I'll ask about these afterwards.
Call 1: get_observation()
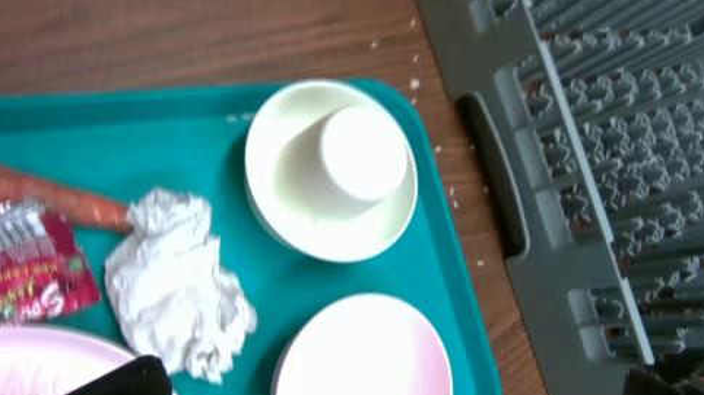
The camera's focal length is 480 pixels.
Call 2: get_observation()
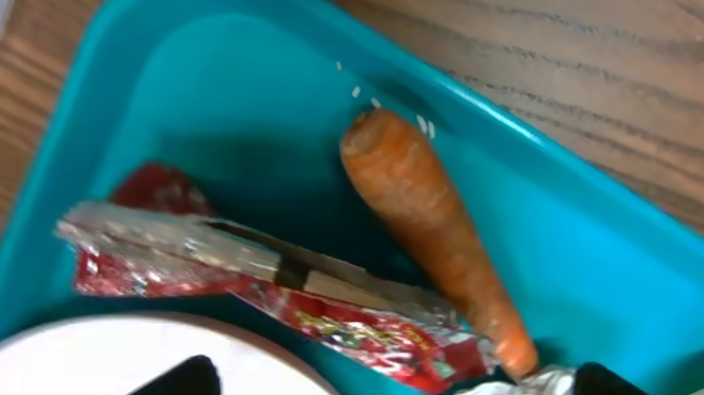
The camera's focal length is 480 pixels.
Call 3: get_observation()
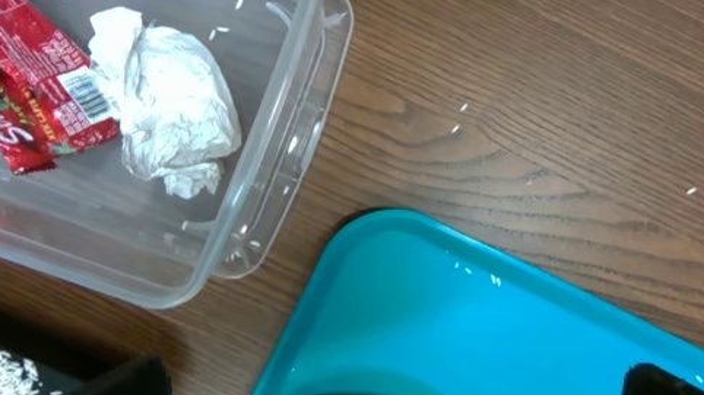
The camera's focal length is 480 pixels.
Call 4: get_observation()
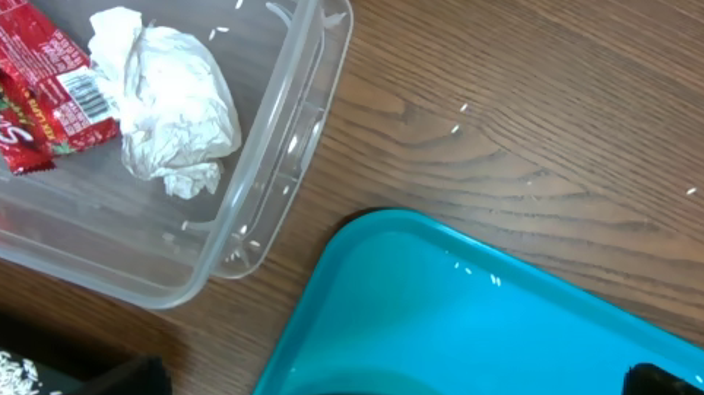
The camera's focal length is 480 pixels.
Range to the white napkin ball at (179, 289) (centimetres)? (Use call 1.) The camera is 26.7 centimetres from the white napkin ball at (179, 289).
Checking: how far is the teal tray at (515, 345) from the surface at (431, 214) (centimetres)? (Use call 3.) Close to 10.1 centimetres.
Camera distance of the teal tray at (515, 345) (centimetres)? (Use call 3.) The camera is 29.7 centimetres from the teal tray at (515, 345).
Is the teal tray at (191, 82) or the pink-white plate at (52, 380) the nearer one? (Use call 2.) The teal tray, I think.
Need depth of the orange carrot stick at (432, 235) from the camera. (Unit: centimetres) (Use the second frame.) Its depth is about 15.2 centimetres.
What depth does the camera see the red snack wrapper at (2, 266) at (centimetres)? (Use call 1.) 24.4 centimetres.
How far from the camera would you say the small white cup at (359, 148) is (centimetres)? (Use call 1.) About 27.5 centimetres from the camera.
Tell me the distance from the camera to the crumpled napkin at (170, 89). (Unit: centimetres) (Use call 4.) I'd say 26.6 centimetres.
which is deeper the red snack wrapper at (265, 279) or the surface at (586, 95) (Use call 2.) The surface at (586, 95) is the more distant one.
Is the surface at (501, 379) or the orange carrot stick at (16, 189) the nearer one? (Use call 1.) The orange carrot stick at (16, 189) is in front.
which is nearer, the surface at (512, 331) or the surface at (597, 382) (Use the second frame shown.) The surface at (597, 382) is the nearer one.
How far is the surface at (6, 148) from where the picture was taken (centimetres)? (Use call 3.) Roughly 24.3 centimetres from the viewpoint.
